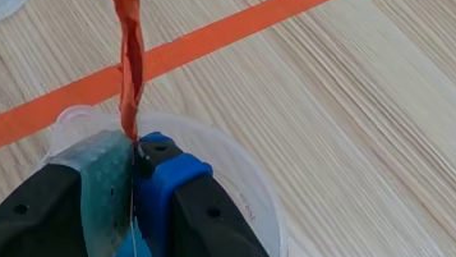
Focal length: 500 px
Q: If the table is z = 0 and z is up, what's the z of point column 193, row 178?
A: 159mm
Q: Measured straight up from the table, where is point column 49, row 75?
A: 0mm
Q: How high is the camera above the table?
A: 251mm
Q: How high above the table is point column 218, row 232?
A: 172mm
